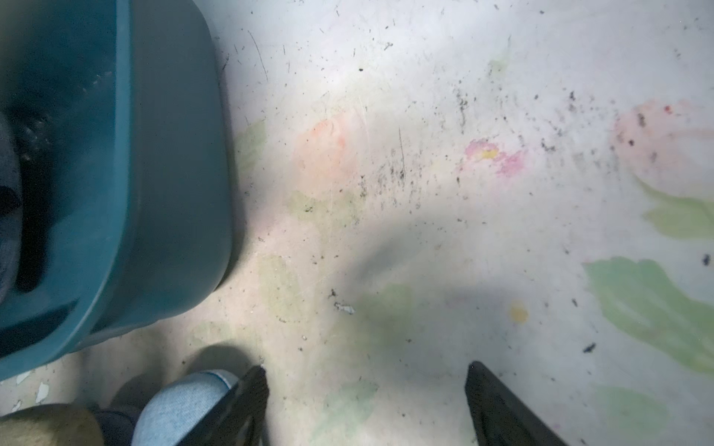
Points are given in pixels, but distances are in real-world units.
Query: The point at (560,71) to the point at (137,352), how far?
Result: 29.6 cm.
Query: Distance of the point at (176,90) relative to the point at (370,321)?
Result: 14.5 cm.
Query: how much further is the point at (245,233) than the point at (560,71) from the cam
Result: 4.2 cm.
